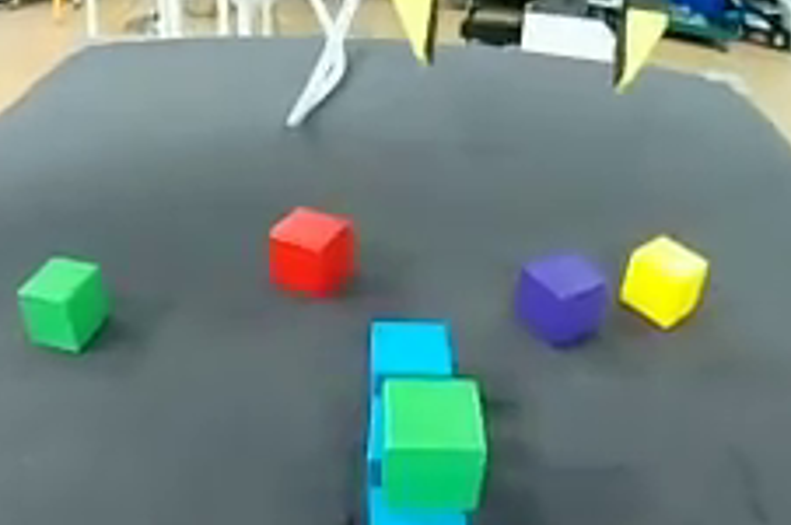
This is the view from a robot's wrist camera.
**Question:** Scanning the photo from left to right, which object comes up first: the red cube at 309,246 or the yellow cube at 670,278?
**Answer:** The red cube

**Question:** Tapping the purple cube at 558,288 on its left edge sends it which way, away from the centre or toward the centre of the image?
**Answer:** Away from the centre

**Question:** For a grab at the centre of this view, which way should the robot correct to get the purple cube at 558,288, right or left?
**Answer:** Right

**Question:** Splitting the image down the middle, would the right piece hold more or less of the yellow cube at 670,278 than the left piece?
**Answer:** More

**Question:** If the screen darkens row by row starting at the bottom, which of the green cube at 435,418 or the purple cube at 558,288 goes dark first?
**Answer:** The green cube

